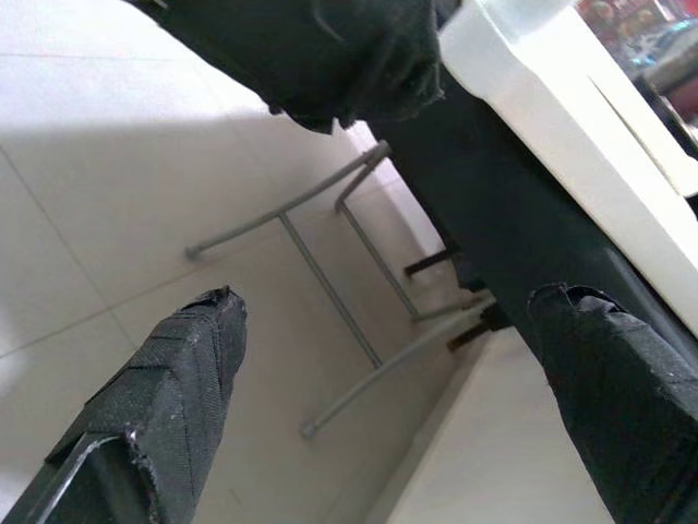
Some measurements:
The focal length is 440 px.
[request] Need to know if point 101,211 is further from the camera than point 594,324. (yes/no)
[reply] yes
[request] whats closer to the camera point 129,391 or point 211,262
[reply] point 129,391
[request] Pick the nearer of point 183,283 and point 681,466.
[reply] point 681,466
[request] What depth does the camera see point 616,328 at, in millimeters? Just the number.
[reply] 76
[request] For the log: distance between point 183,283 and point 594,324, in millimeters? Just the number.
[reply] 909
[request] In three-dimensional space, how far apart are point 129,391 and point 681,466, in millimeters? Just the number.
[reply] 78
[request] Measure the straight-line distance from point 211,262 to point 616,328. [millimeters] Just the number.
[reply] 949
